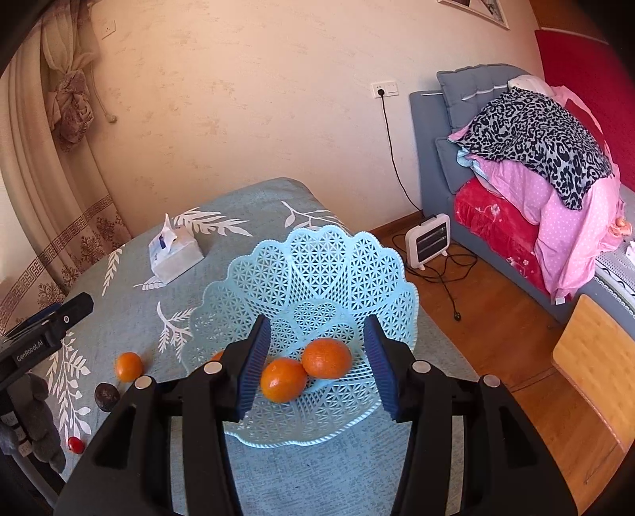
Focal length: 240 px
### Compare the depth of the surface at (522, 224) and the surface at (128, 300). Which is farther? Reply in plain English.
The surface at (522, 224) is the more distant one.

### Compare the depth of the surface at (251, 451) and the surface at (220, 158). Which is farther? Reply in plain English.
The surface at (220, 158) is the more distant one.

### Compare the depth of the surface at (391, 388) and the surface at (522, 288). Which is farther? Reply in plain English.
The surface at (522, 288) is the more distant one.

### Find the depth of the surface at (325, 123). No need to be exact. Reply in plain English.
110 cm, roughly.

### Give the 3D distance separating the surface at (391, 388) and the surface at (128, 300). No need to be exact. Reply in plain English.
I'd say 48 cm.

### Tell me the distance between the surface at (522, 288) and the surface at (522, 224). No need to be exact. Reply in plain English.
That's roughly 34 cm.

